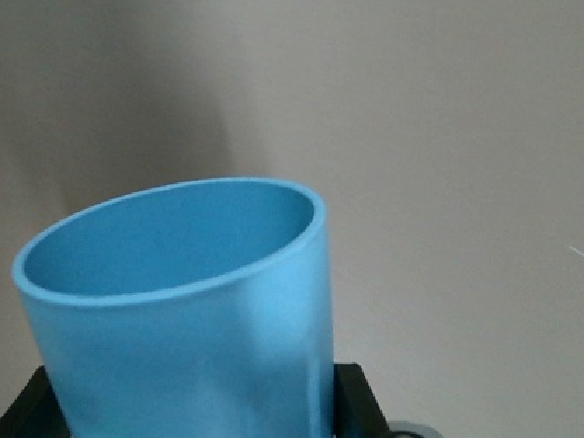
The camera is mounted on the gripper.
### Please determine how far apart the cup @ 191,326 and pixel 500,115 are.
About 0.190 m.

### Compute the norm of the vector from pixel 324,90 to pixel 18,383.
~0.181 m

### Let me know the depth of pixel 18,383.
Close to 0.223 m.

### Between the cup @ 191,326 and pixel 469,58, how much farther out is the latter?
Just about 0.133 m.

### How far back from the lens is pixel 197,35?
Pixel 197,35 sits about 0.222 m away.

